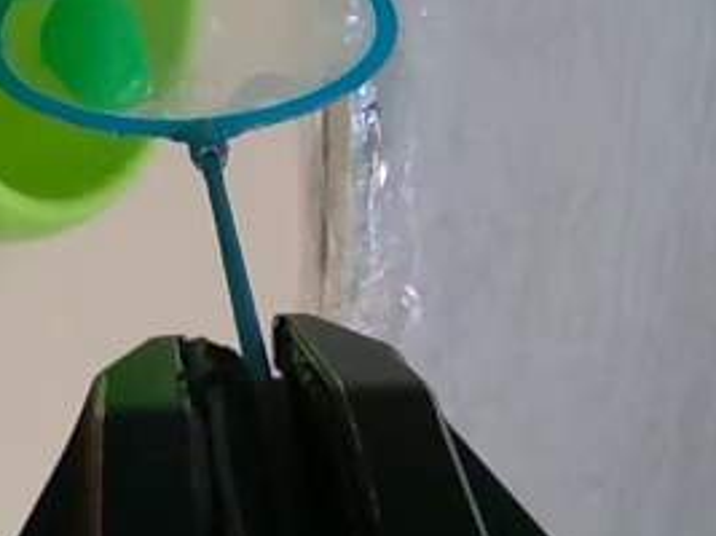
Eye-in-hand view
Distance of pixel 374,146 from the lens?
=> From where the picture was taken, pixel 374,146 is about 0.611 metres away.
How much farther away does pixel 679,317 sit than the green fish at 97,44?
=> Along the optical axis, pixel 679,317 is offset behind the green fish at 97,44 by 0.459 metres.
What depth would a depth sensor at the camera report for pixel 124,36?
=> Pixel 124,36 has a depth from the camera of 0.189 metres.
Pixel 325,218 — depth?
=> Relative to the camera, pixel 325,218 sits at a depth of 0.567 metres.
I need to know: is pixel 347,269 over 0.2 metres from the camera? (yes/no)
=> Yes
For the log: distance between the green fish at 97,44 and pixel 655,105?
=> The estimated distance from pixel 655,105 to the green fish at 97,44 is 0.462 metres.
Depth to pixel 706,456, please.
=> The distance between the lens and pixel 706,456 is 0.661 metres.
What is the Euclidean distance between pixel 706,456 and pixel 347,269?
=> The direct distance between pixel 706,456 and pixel 347,269 works out to 0.245 metres.
